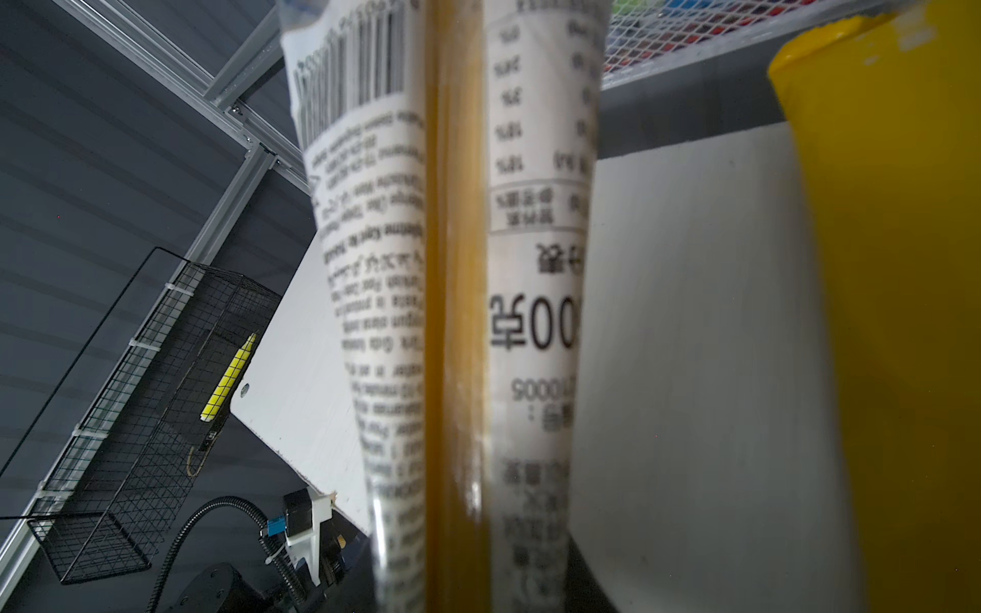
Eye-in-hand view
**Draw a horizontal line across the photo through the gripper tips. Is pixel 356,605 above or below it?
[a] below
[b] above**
a

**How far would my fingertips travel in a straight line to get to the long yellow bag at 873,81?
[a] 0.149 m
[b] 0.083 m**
a

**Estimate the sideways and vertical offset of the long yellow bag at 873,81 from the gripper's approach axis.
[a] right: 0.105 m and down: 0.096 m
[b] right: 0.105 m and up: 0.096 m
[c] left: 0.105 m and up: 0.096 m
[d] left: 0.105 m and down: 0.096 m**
b

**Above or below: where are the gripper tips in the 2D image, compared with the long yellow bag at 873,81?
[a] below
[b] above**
a

